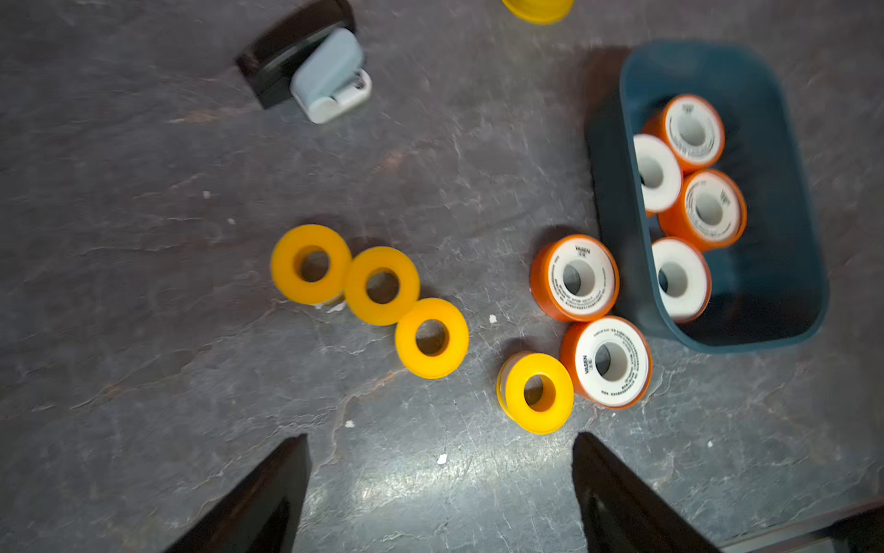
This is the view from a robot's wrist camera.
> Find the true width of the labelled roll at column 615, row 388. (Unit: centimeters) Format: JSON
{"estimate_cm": 7.6}
